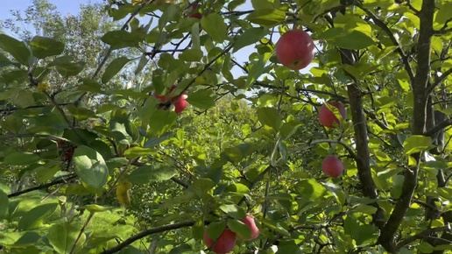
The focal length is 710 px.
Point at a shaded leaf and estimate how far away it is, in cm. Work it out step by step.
Location: (151, 174)
Edge pixels: (127, 177), (176, 171)
Size in pixels = √((176 - 127)² + (177 - 171)²) = 49 px
Actual size ≈ 8.0 cm
Depth = focal length · actual size / size in pixels = 710 · 8.0 / 49 = 115.9 cm
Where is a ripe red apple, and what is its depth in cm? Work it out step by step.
Location: (295, 49)
Edge pixels: (293, 69), (297, 30)
Size in pixels = √((297 - 293)² + (69 - 30)²) = 39 px
Actual size ≈ 6.8 cm
Depth = focal length · actual size / size in pixels = 710 · 6.8 / 39 = 123.8 cm
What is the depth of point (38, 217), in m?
1.08
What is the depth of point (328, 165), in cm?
183.1
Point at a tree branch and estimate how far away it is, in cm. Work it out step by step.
Location: (392, 40)
Edge pixels: (356, 1), (413, 80)
Size in pixels = √((413 - 356)² + (80 - 1)²) = 97 px
Actual size ≈ 20.5 cm
Depth = focal length · actual size / size in pixels = 710 · 20.5 / 97 = 150.1 cm
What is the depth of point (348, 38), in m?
1.11
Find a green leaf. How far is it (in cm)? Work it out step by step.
Location: (352, 40)
Edge pixels: (327, 40), (372, 40)
Size in pixels = 372 - 327 = 45 px
Actual size ≈ 7.1 cm
Depth = focal length · actual size / size in pixels = 710 · 7.1 / 45 = 112.0 cm
